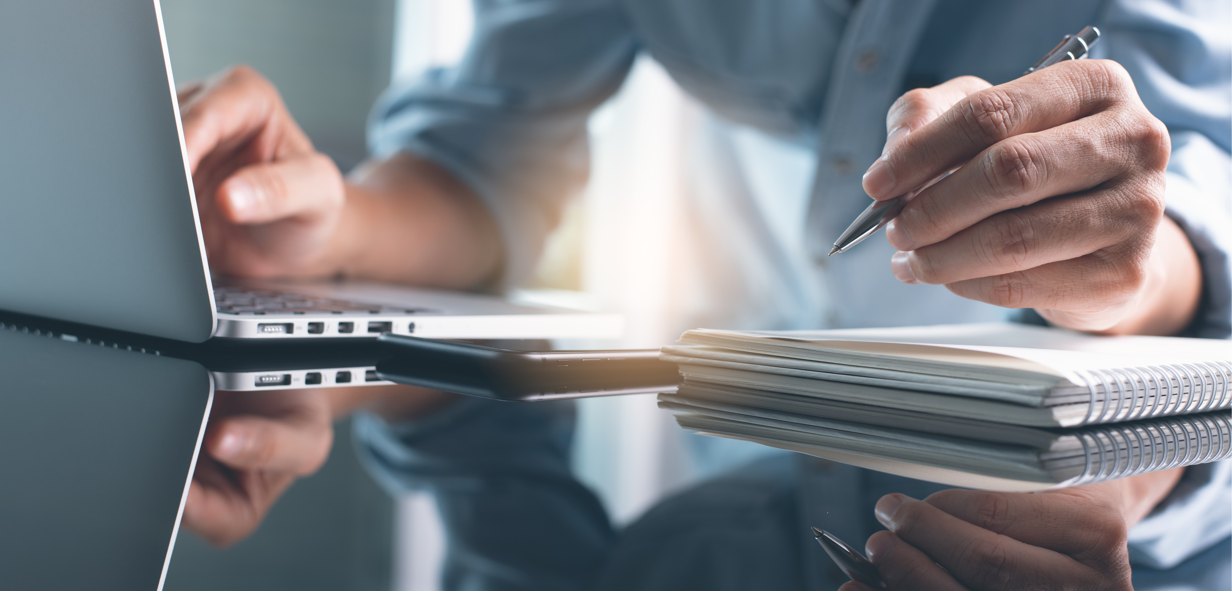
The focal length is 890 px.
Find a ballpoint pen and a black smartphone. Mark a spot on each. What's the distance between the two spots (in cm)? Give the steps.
Ballpoint pen: at (897, 203), depth: about 33.6 cm
Black smartphone: at (522, 369), depth: about 33.7 cm
Gap in the image plane: about 15.5 cm
Depth gap = 33.7 - 33.6 = 0.1 cm
Total distance = sqrt(gap in the image plane^2 + depth gap^2) = sqrt(15.5^2 + 0.1^2) = 15.5 cm
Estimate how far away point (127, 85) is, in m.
0.326
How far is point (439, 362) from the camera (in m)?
0.367
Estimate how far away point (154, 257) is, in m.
0.344
